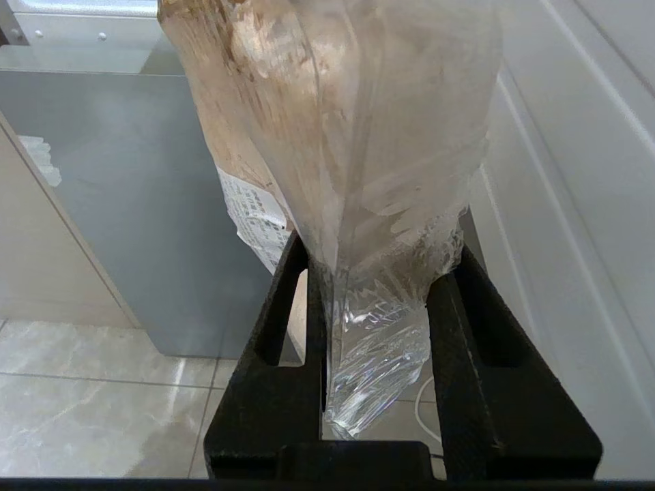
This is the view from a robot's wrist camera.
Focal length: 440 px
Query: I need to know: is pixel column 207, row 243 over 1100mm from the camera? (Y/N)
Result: N
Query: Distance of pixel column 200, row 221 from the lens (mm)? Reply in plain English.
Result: Pixel column 200, row 221 appears at a camera distance of 714mm.
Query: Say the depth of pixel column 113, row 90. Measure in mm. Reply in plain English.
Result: The image puts pixel column 113, row 90 at a depth of 541mm.
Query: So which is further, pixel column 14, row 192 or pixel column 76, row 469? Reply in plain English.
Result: Out of pixel column 14, row 192 and pixel column 76, row 469, the one further from the camera is pixel column 76, row 469.
